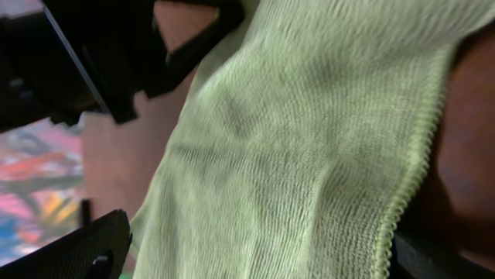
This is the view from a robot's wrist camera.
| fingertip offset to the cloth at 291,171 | 0.9 inches right, 0.2 inches up, 1.4 inches forward |
